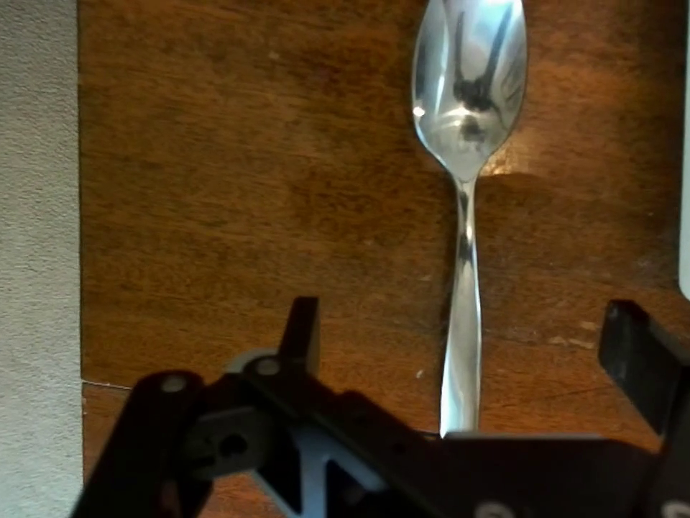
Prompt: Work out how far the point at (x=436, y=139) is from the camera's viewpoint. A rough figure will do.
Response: 0.19 meters or so.

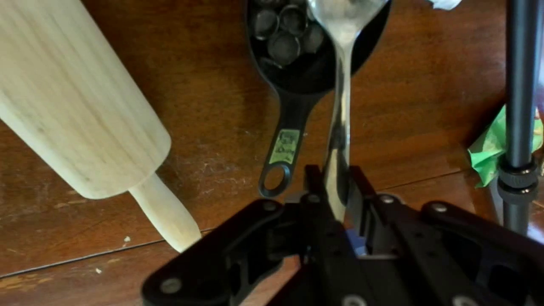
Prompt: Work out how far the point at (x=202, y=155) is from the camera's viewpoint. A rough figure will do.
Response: 0.23 meters or so.

